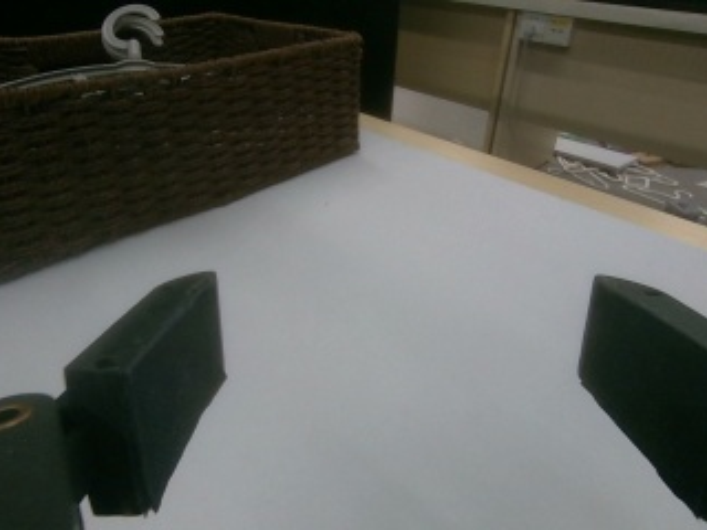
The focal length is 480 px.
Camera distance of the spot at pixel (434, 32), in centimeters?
174.1 cm

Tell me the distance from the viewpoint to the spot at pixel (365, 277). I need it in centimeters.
34.9 cm

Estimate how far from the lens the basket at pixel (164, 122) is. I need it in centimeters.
36.7 cm

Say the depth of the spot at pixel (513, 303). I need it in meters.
0.328 m

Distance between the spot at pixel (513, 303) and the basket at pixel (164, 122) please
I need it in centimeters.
29.0 cm

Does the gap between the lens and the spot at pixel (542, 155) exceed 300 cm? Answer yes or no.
No

